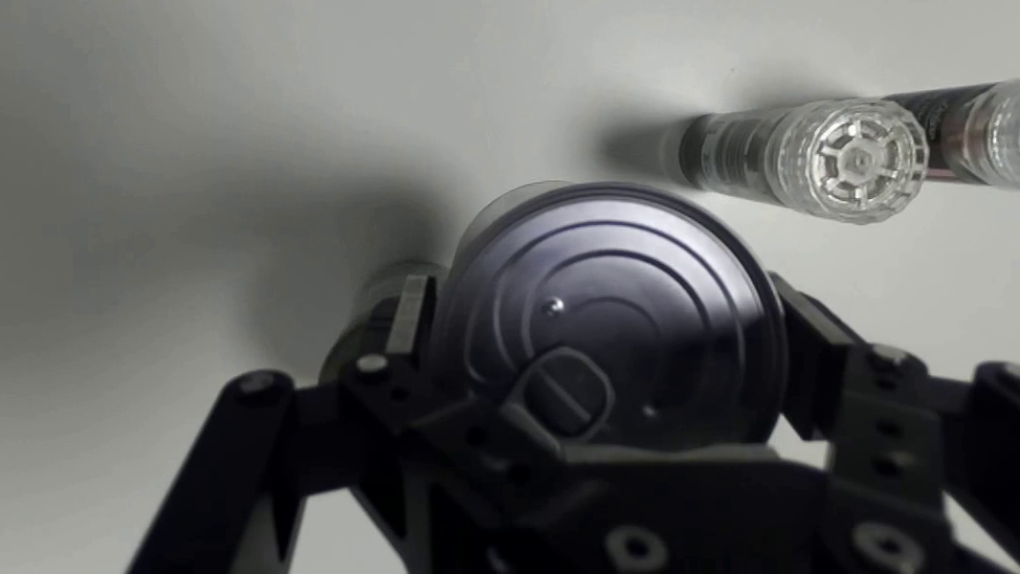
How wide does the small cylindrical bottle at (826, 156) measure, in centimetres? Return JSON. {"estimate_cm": 4.0}
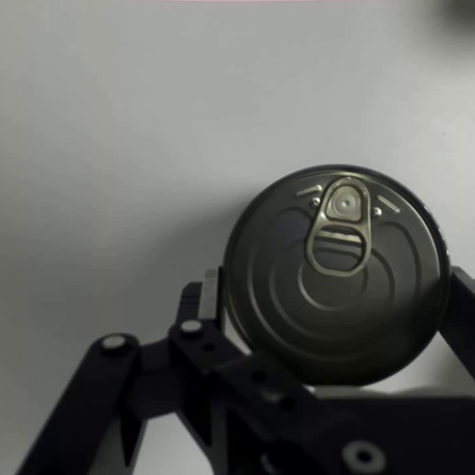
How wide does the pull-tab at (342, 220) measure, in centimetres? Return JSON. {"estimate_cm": 1.9}
